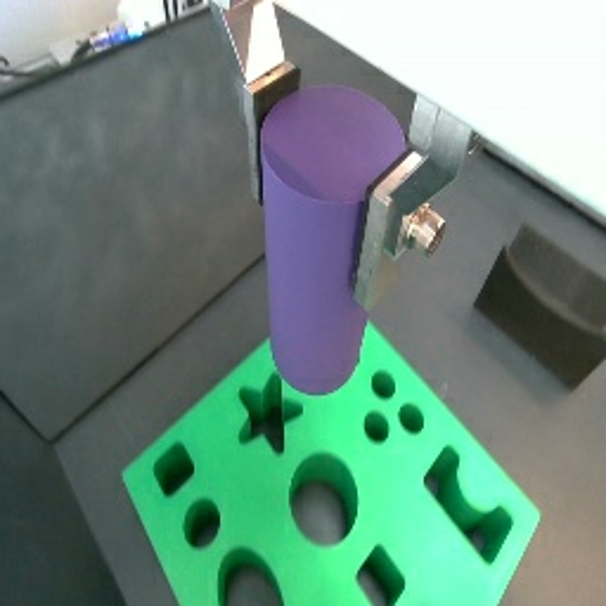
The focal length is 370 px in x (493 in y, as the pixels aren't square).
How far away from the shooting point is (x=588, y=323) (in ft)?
1.395

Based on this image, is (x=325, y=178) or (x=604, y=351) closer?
(x=325, y=178)

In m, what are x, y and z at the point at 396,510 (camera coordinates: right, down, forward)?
(0.076, 0.116, 0.279)

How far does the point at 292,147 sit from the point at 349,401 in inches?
8.66

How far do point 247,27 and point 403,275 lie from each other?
364mm

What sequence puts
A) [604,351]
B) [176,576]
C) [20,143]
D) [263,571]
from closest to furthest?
[176,576] < [263,571] < [20,143] < [604,351]

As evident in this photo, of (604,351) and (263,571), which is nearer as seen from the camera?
(263,571)

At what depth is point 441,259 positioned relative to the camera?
47.3 cm

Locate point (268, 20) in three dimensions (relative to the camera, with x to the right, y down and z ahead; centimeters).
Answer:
(-1.0, -7.8, 13.4)

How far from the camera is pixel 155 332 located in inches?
15.26

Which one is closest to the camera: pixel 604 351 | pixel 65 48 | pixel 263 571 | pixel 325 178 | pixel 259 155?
pixel 325 178

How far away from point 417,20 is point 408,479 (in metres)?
0.271

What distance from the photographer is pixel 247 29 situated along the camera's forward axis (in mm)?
129

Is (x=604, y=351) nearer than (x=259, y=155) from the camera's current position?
No

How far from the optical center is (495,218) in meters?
0.513

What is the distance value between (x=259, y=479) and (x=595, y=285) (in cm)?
41.3

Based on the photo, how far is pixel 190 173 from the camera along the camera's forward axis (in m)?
0.401

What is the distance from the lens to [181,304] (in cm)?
40.2

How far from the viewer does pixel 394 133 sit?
0.448 ft

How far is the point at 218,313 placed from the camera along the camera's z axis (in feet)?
1.373

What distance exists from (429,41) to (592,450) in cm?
41.9

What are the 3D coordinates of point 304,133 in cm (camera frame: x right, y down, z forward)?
(0.3, -4.7, 13.5)

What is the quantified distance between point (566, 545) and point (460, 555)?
0.128 meters
